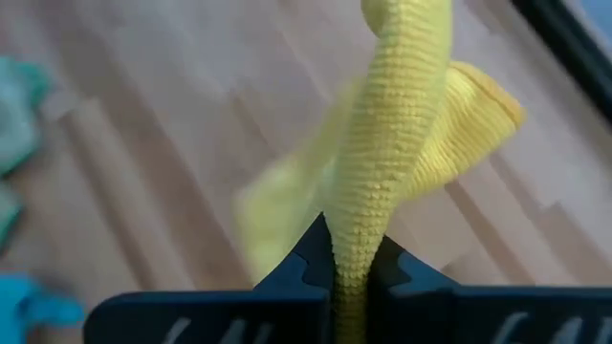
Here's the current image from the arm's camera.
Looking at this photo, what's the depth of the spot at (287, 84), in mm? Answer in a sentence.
Looking through the camera, the spot at (287, 84) is about 275 mm away.
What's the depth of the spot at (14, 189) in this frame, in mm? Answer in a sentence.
From the viewpoint of this photo, the spot at (14, 189) is 279 mm away.
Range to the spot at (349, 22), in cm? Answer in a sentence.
Relative to the camera, the spot at (349, 22) sits at a depth of 27.8 cm.
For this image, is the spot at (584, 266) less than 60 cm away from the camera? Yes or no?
Yes.
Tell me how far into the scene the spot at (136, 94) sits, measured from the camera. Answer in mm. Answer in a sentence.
The camera is separated from the spot at (136, 94) by 282 mm.
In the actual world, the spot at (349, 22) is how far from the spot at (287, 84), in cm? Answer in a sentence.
In the real scene, the spot at (349, 22) and the spot at (287, 84) are separated by 8.0 cm, point to point.
